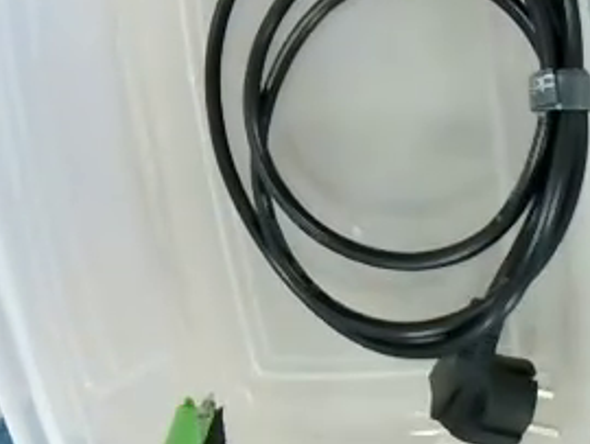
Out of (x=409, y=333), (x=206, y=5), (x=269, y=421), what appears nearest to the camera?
(x=409, y=333)

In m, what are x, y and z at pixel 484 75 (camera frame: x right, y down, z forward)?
(0.070, -0.055, 0.287)

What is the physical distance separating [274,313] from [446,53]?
132mm

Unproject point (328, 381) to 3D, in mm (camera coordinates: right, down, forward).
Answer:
(14, 70, 344)

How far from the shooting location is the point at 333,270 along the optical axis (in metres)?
0.324

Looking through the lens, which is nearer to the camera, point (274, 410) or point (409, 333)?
point (409, 333)

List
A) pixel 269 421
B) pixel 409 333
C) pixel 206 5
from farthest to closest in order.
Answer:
1. pixel 269 421
2. pixel 206 5
3. pixel 409 333

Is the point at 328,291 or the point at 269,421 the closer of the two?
the point at 328,291

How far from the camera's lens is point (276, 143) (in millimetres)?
315

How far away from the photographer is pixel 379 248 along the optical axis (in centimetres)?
31.6

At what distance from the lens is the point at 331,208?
1.038ft

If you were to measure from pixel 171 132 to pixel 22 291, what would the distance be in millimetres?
99

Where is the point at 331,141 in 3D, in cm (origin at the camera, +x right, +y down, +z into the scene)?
(1.4, -3.2, 30.8)

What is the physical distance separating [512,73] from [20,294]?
0.192m

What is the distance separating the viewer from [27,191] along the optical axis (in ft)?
0.860

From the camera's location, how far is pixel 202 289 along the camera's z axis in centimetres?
33.8

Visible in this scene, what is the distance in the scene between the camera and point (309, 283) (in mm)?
300

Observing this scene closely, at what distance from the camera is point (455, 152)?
298 mm

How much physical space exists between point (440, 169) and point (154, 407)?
150 millimetres

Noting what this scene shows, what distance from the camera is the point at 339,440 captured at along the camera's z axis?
0.344 metres

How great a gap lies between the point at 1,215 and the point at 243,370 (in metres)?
0.140

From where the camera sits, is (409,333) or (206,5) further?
(206,5)

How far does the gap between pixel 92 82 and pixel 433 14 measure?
133 mm
